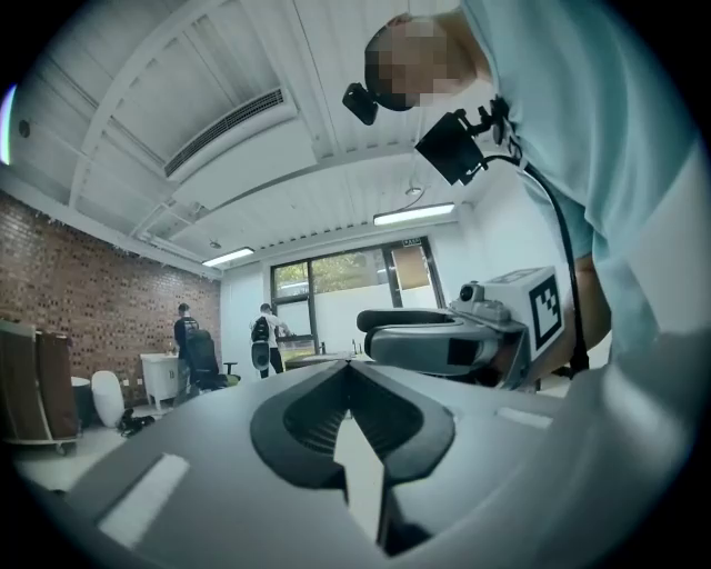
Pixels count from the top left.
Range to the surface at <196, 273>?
It's about 284.7cm away.
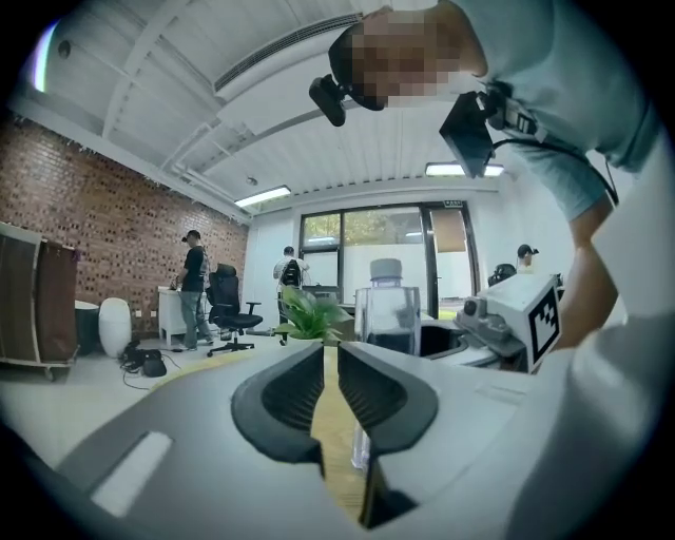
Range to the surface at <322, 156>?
It's about 212.5cm away.
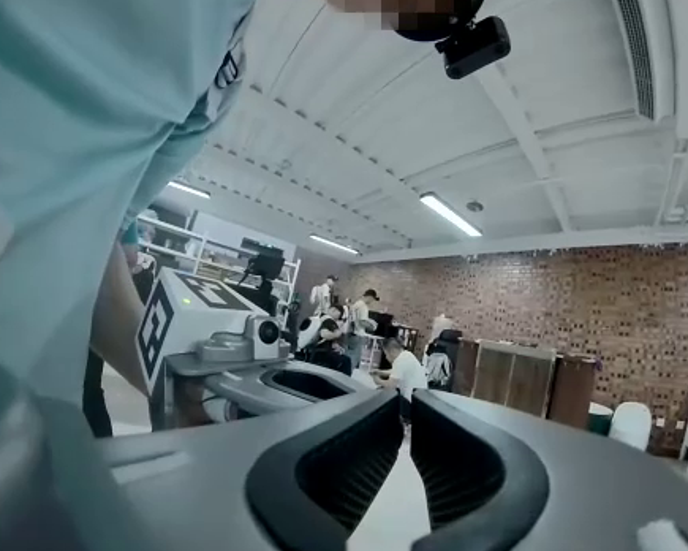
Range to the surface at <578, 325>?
It's about 193.1cm away.
